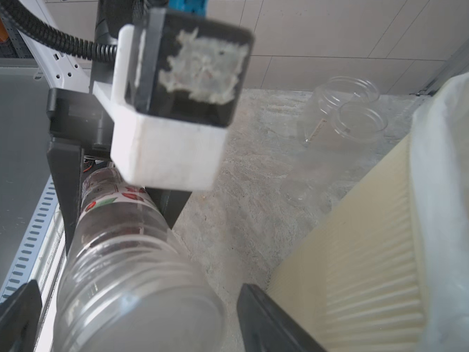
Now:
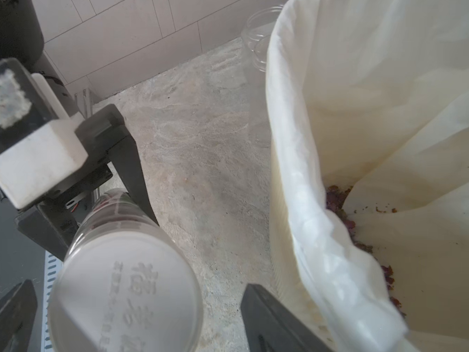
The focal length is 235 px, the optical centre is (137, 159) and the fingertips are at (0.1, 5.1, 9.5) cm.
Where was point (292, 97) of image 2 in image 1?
[457, 176]
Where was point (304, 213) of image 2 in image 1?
[467, 307]
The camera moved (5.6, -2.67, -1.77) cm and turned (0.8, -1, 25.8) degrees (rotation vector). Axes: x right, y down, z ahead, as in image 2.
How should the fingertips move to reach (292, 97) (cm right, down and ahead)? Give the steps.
Same point in image 1: (457, 176)
Lens distortion: small
With the camera's turn undone = (457, 176) rotated by (-0.8, 1, -25.8) degrees = (443, 35)
Disparity in x = 443 - 292 = 151 px
Pixels from centre = 443 - 137 = 306 px
Depth = (focal length * move right - pixels from centre * move ahead) / disparity = (235 * 5.6 - 306 * (-1.77)) / 151 = (1316 - (-541.62)) / 151 = 1857.62 / 151 = 12.3 cm
Right of the camera ≈ 8.2 cm
Down from the camera ≈ -3.0 cm
Offset = (right, down, depth) - fingertips = (8.2, -3.0, 12.3) - (0.1, 5.1, 9.5) = (8.1, -8.1, 2.8) cm
Between the fingers? no
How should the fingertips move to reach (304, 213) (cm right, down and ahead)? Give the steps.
Same point in image 1: (467, 307)
Lens distortion: small
With the camera's turn undone = (467, 307) rotated by (-0.8, 1, -25.8) degrees = (515, 151)
Disparity in x = 515 - 304 = 211 px
Pixels from centre = 515 - 137 = 378 px
Depth = (focal length * move right - pixels from centre * move ahead) / disparity = (235 * 5.6 - 378 * (-1.77)) / 211 = (1316 - (-669.06)) / 211 = 1985.06 / 211 = 9.4 cm
Right of the camera ≈ 6.7 cm
Down from the camera ≈ 2.0 cm
Offset = (right, down, depth) - fingertips = (6.7, 2.0, 9.4) - (0.1, 5.1, 9.5) = (6.6, -3.1, -0.1) cm
Between the fingers? no
